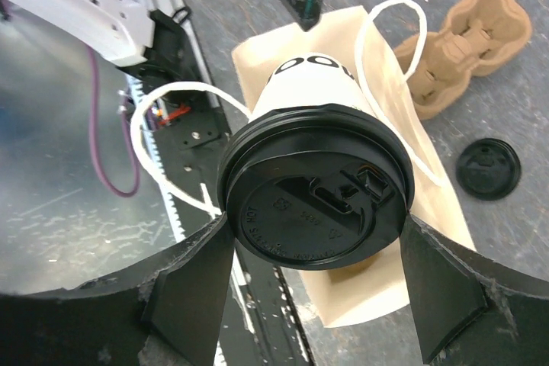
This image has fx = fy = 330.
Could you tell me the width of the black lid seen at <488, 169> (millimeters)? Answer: About 89 mm across.
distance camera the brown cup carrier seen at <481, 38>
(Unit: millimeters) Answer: Roughly 490 mm from the viewpoint.
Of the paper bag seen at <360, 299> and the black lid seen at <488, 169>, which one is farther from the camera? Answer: The more distant is the black lid.
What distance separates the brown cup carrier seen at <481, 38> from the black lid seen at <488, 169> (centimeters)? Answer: About 19.7 cm.
